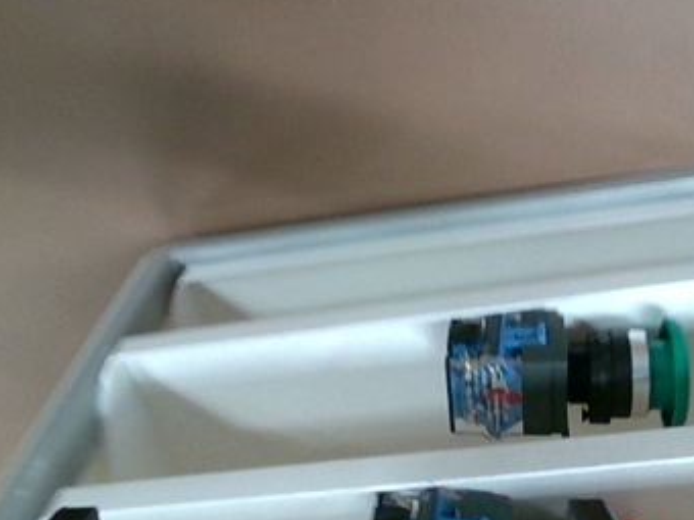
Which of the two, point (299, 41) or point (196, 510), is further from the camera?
point (299, 41)

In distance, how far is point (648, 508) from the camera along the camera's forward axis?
0.212 metres

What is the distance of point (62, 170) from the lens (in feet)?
1.208

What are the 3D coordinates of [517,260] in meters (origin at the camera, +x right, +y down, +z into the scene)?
(0.069, 0.000, 0.318)

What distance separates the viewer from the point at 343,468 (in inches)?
9.12

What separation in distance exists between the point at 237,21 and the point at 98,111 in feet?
0.256

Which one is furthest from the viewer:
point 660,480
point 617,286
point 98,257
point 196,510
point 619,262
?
point 98,257

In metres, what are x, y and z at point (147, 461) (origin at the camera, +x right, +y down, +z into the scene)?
(-0.074, 0.075, 0.302)

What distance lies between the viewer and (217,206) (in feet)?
1.206

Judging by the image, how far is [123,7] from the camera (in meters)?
0.321

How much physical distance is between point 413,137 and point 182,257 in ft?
0.390

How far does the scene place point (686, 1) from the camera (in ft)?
0.940

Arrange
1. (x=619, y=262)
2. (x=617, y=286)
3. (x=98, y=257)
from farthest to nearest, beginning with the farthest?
(x=98, y=257)
(x=619, y=262)
(x=617, y=286)

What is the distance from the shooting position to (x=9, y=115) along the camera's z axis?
0.357 meters

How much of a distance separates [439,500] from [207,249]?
0.600ft

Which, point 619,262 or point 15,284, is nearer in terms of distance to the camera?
point 619,262

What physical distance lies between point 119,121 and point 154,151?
0.020 m

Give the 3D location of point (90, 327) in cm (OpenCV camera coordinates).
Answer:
(-13.2, 3.5, 41.8)

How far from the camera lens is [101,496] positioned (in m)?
0.250

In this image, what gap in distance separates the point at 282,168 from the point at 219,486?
15.6 cm

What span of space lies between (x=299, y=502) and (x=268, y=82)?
6.94 inches

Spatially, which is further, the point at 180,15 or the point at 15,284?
the point at 15,284

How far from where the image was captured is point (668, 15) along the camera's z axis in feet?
0.952
